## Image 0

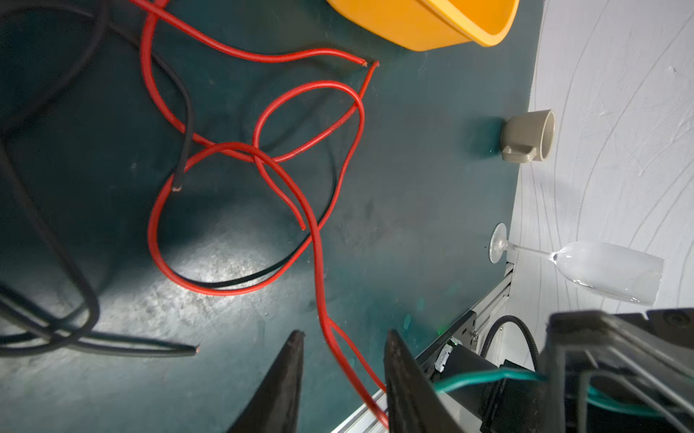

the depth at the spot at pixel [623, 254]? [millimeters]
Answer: 305 millimetres
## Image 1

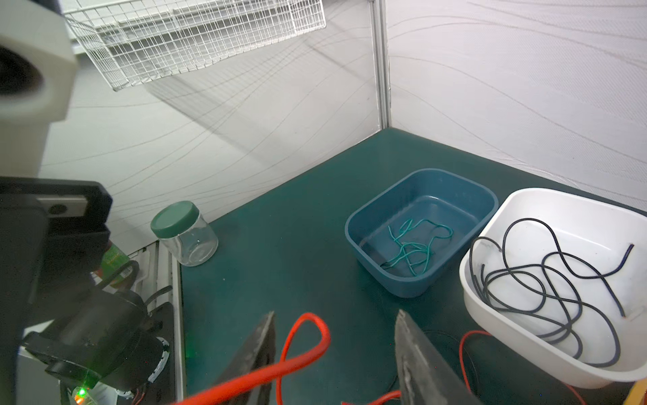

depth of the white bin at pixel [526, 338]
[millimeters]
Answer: 231 millimetres
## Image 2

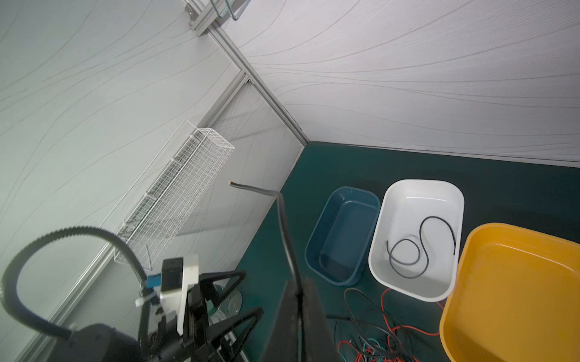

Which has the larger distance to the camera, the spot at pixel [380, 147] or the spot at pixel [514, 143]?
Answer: The spot at pixel [380, 147]
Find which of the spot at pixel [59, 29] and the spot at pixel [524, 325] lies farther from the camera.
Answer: The spot at pixel [59, 29]
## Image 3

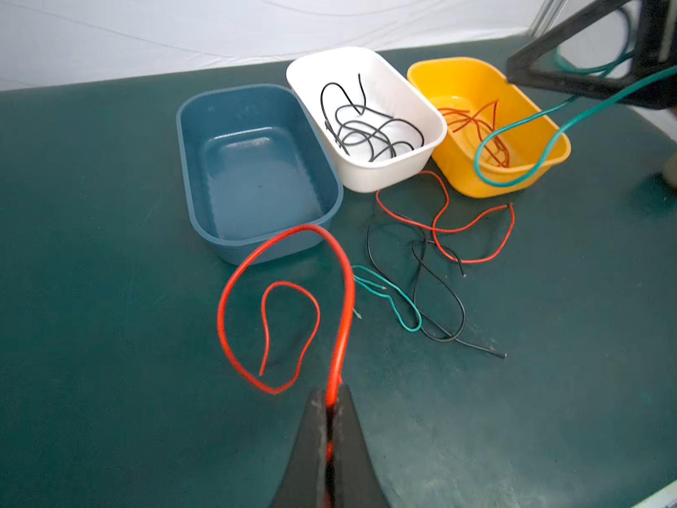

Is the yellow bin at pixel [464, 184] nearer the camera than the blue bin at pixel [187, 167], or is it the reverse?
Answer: The blue bin
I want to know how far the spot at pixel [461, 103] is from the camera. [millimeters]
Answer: 526 millimetres
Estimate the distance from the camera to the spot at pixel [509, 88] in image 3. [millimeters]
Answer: 459 millimetres
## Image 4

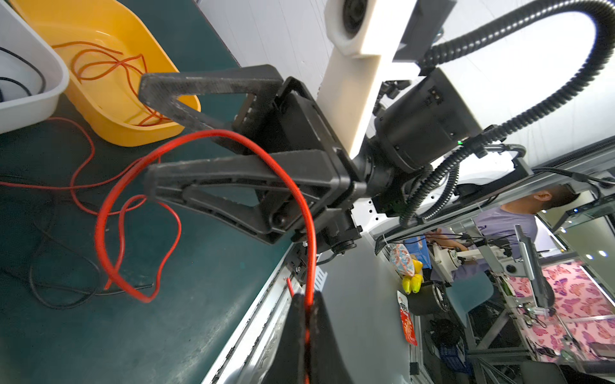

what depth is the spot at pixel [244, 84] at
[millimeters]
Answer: 129 millimetres
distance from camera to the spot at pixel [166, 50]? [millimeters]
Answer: 492 millimetres
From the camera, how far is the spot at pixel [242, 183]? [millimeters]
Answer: 98 millimetres
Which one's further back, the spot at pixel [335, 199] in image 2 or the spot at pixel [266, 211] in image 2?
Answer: The spot at pixel [266, 211] in image 2
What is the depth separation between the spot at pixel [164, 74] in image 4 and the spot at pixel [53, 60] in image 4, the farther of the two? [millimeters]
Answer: 155 millimetres
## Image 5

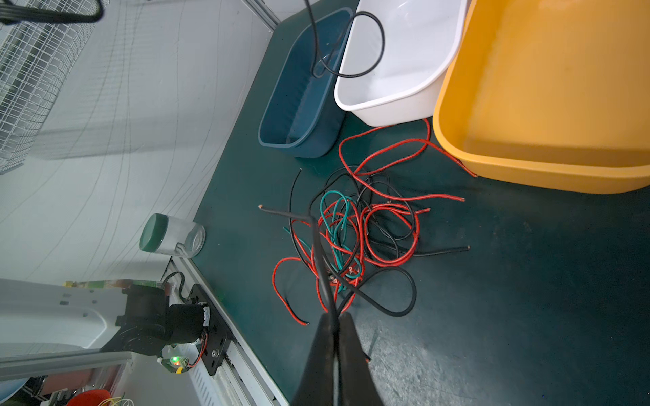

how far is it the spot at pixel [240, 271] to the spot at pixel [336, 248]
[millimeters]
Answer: 258 millimetres
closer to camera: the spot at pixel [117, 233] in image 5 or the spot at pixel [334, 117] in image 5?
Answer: The spot at pixel [334, 117] in image 5
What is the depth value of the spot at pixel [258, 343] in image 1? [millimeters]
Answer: 75 millimetres
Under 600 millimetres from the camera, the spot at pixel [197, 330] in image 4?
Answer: Yes
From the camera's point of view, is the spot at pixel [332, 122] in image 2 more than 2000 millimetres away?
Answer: No
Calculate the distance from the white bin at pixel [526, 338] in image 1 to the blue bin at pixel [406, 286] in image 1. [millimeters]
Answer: 126 millimetres
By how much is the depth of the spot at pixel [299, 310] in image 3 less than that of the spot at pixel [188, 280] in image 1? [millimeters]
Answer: 152 millimetres
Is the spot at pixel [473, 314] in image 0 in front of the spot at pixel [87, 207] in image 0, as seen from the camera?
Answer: No
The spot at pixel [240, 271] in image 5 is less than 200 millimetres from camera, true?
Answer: No
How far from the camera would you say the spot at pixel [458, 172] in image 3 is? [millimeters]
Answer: 393 millimetres
